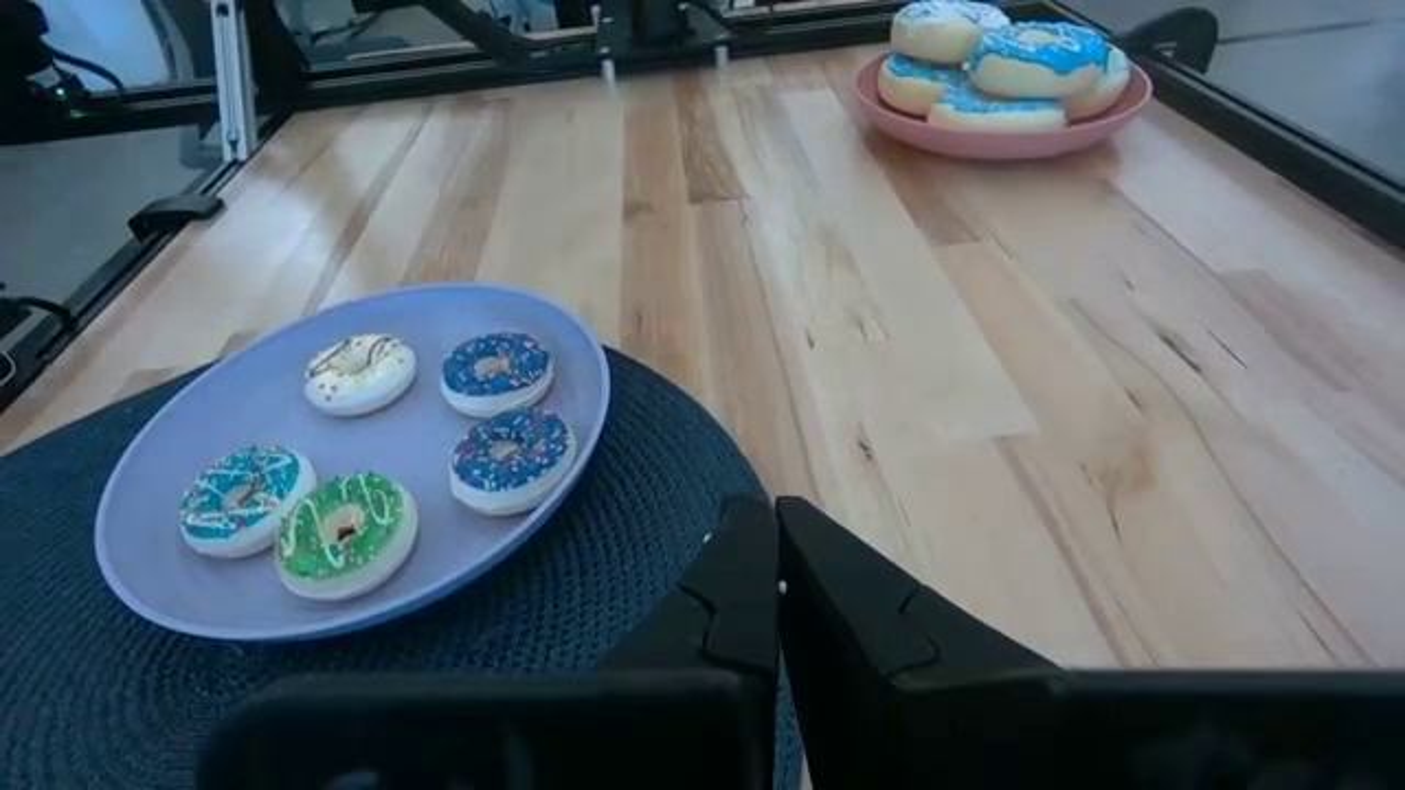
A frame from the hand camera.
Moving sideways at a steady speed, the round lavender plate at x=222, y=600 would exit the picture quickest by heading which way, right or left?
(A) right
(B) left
B
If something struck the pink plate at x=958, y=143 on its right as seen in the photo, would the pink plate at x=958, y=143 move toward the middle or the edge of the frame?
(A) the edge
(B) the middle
B
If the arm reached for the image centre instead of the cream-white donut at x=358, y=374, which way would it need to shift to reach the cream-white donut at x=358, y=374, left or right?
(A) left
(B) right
A
